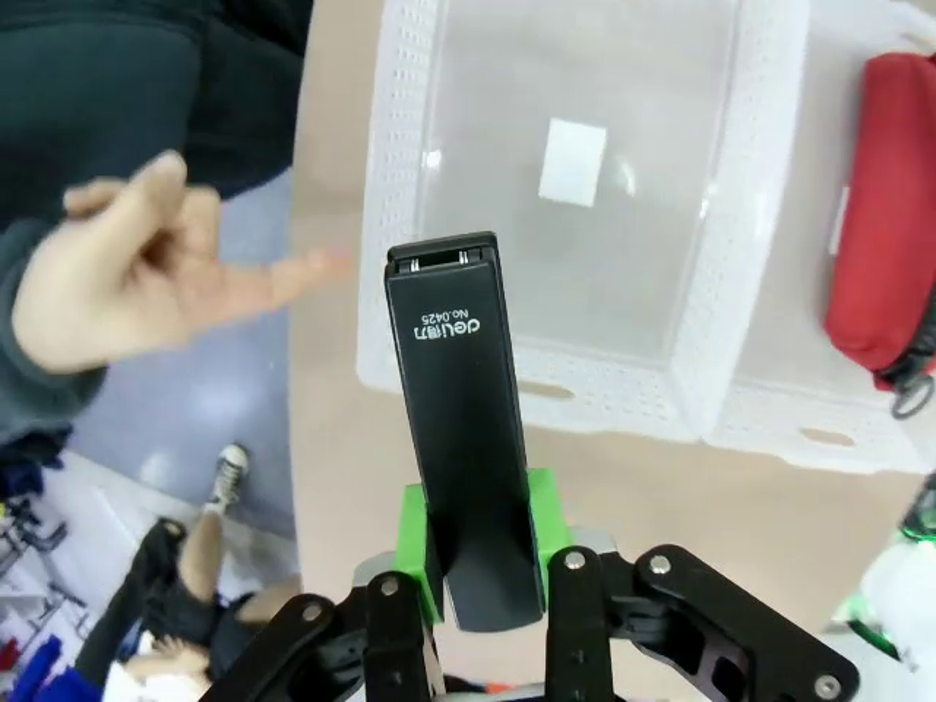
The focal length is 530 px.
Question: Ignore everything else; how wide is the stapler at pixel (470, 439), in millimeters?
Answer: It's about 27 mm across.

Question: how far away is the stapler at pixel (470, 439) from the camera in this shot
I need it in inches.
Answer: It's 5.2 in away.

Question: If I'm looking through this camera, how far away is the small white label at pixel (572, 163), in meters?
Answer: It's about 0.314 m away.

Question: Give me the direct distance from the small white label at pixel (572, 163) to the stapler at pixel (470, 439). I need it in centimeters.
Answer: I'd say 24.1 cm.

